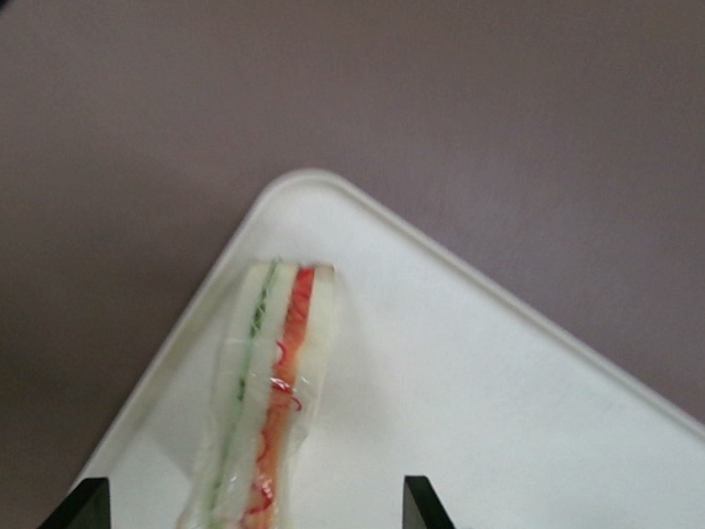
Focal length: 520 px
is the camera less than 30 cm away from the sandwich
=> yes
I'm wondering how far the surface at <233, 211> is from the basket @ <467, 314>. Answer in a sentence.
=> I can't tell, because I don't see any basket.
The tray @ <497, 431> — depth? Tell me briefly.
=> Roughly 29.5 cm.
